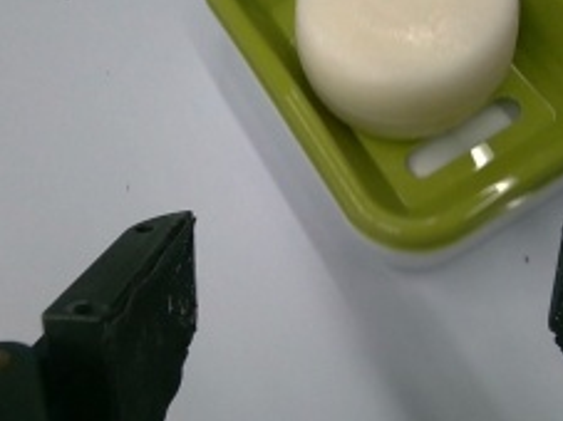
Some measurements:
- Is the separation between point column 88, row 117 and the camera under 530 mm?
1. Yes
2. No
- 1
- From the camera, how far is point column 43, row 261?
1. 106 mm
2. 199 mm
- 2
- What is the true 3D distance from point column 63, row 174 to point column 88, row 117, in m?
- 0.024 m
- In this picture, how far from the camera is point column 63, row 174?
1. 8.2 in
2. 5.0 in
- 1
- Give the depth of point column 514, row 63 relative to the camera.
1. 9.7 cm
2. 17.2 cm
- 2
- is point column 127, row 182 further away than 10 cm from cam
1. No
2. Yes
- 2
